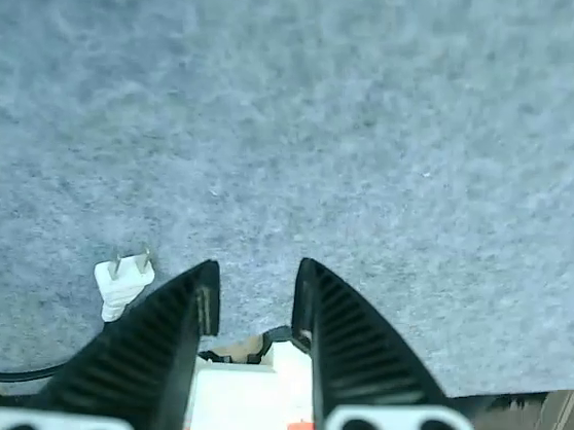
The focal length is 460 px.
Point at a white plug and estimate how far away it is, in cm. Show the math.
Position in the image: (122, 277)
Edges: (101, 293), (152, 279)
Span in the image = √((152 - 101)² + (293 - 279)²) = 53 px
Physical span ≈ 2.3 cm
Depth = focal length · physical span / span in the image = 460 · 2.3 / 53 = 20.0 cm
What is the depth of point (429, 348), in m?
0.25
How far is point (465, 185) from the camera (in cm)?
17.6
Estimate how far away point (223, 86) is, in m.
0.15
